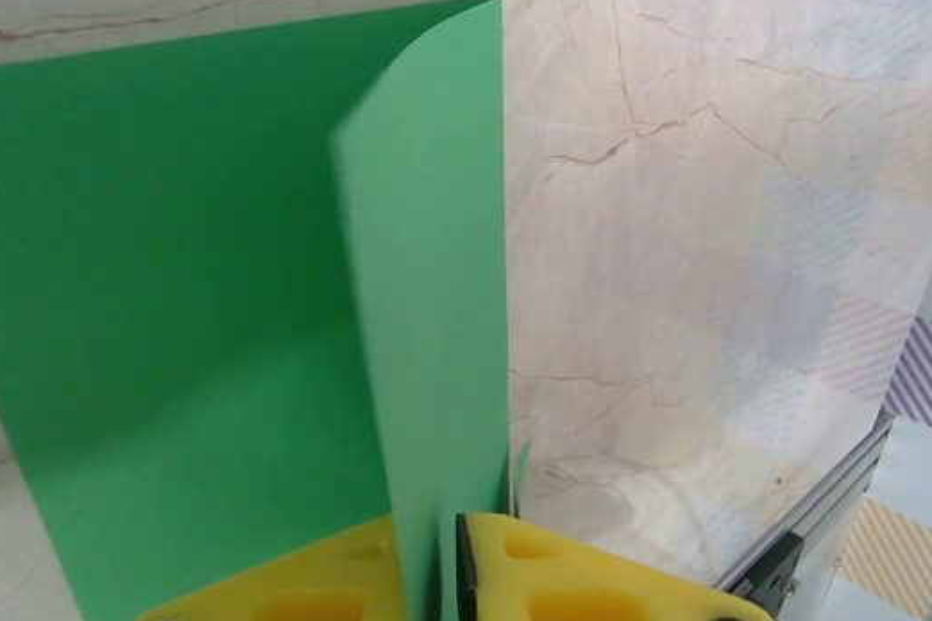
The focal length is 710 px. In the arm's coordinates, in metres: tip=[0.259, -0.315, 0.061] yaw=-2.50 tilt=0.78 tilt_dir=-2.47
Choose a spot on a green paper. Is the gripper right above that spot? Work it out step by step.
Green paper: at (183, 301)
Spot straight below the gripper: (268, 417)
Gap right in the image ≈ -0.011 m
Gap up in the image ≈ 0.026 m
Image right, in the arm's axes = (cos(yaw), sin(yaw)) = (cos(-2.50), sin(-2.50)) = (-0.801, -0.598)
Image up, in the arm's axes = (-sin(yaw), cos(yaw)) = (0.598, -0.801)
Move = gap right * image right + gap up * image up = -0.011 * (-0.801, -0.598) + 0.026 * (0.598, -0.801) = (0.024, -0.014) m
Target = tip + move = (0.259, -0.315) + (0.024, -0.014) = (0.283, -0.329) m
Distance to move = sqrt(0.024^2 + (-0.014)^2) = 0.028 m
Lined up (within 0.02 m)? 0.028 >= 0.02, so no
